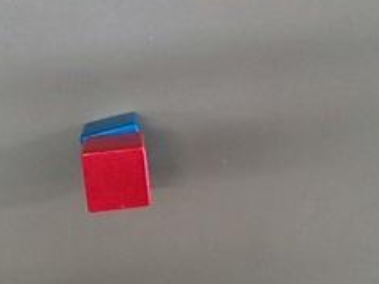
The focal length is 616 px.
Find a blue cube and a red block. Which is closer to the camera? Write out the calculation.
Blue cube: pixel (111, 127), depth ≈ 52.2 cm
Red block: pixel (115, 175), depth ≈ 47.1 cm
Comparison: 47.1 < 52.2
Answer: red block
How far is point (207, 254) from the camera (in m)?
0.59
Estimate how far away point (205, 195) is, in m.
0.58
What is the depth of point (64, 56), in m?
0.55
